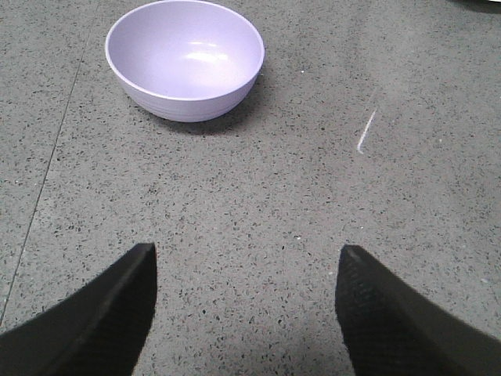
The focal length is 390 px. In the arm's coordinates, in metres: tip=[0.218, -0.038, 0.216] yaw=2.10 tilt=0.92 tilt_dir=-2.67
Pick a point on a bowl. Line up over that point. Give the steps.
Bowl: pixel (185, 59)
Spot straight below the gripper: (228, 348)
Gap right in the image ≈ -0.051 m
Gap up in the image ≈ 0.264 m
Image right, in the arm's axes = (cos(yaw), sin(yaw)) = (cos(2.10), sin(2.10)) = (-0.505, 0.863)
Image up, in the arm's axes = (-sin(yaw), cos(yaw)) = (-0.863, -0.505)
Move = gap right · image right + gap up · image up = -0.051 · (-0.505, 0.863) + 0.264 · (-0.863, -0.505) = (-0.202, -0.177) m
Target = tip + move = (0.218, -0.038) + (-0.202, -0.177) = (0.016, -0.215) m
Length of the move = √((-0.202)² + (-0.177)²) = 0.269 m
Lined up before the move (within 0.02 m)? 0.269 ≥ 0.02, so no
